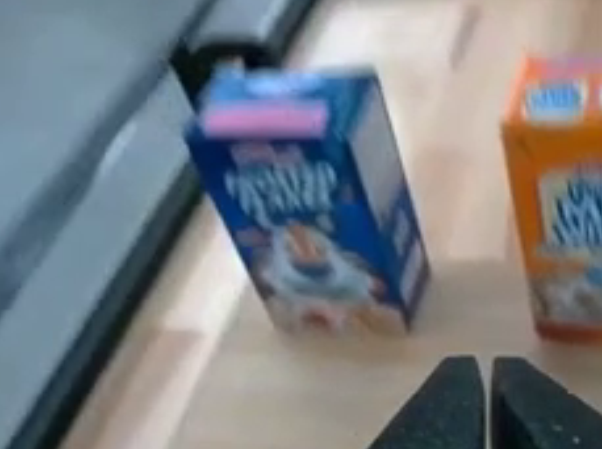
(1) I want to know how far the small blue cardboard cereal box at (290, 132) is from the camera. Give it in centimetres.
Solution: approx. 32.9 cm
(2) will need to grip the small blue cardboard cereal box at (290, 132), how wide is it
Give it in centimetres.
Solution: approx. 8.0 cm
